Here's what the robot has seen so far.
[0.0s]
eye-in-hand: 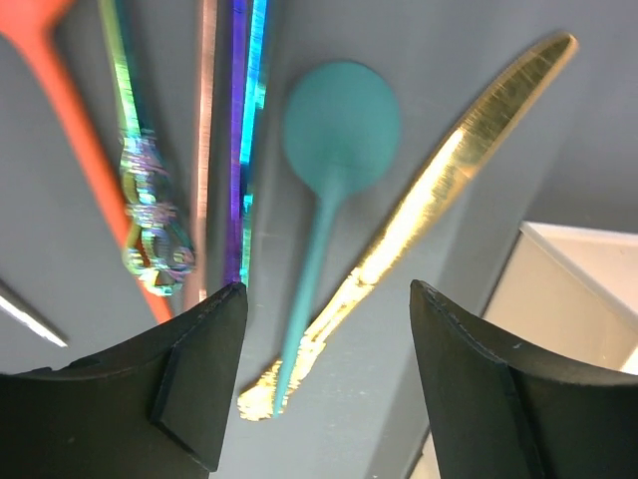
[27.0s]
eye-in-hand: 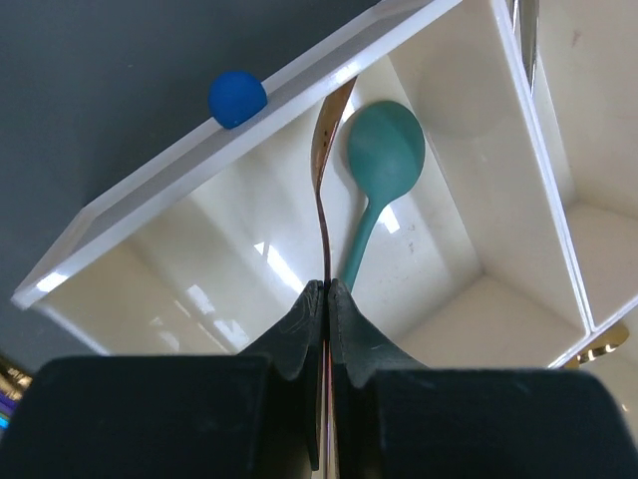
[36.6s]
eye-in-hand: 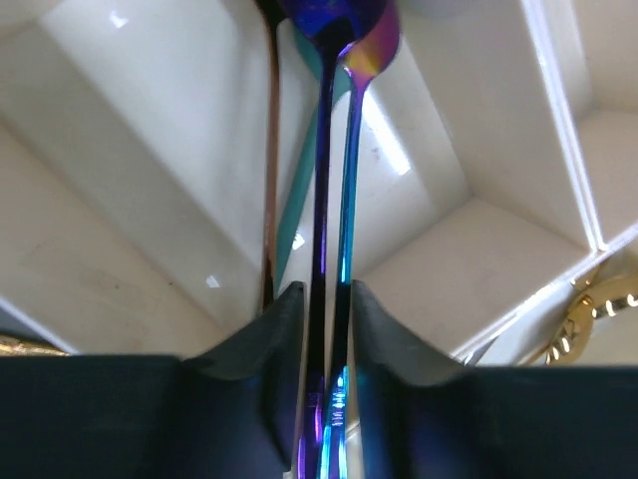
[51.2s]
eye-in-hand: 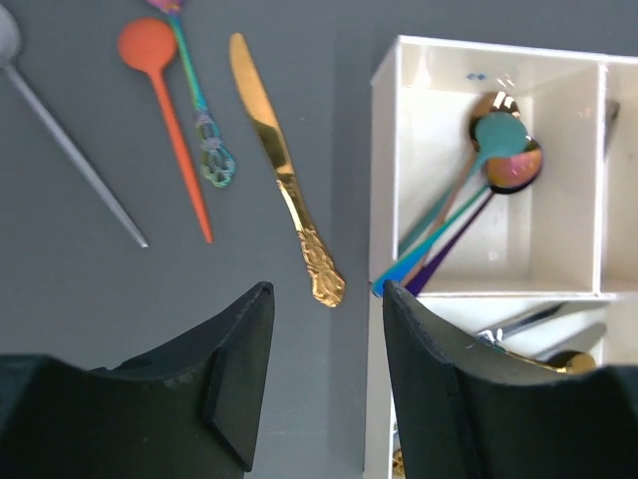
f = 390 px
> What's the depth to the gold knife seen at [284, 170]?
Looks like 31.3 centimeters.
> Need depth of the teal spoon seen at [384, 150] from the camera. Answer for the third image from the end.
The teal spoon seen at [384, 150] sits about 17.5 centimeters away.
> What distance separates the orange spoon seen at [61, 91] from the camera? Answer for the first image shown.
Approximately 11.9 centimeters.
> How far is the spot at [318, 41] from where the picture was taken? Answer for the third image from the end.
Roughly 16.2 centimeters from the viewpoint.
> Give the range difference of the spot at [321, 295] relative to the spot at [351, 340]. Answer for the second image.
Around 3.7 centimeters, I think.
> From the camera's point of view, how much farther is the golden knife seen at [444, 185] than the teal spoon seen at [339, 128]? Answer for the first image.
It's 2.6 centimeters farther away.
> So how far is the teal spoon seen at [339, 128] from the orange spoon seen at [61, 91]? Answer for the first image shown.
About 8.8 centimeters, straight-line.
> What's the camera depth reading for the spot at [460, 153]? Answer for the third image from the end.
I'd say 17.8 centimeters.
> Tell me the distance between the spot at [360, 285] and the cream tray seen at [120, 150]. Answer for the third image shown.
Approximately 10.2 centimeters.
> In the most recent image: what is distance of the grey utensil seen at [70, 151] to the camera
Looks like 28.9 centimeters.
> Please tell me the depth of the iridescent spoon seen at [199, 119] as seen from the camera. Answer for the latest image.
That's 30.3 centimeters.
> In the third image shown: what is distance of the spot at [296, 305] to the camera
11.6 centimeters.
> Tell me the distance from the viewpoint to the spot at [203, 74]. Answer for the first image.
I'd estimate 12.4 centimeters.
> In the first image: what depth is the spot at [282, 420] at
It's 22.5 centimeters away.
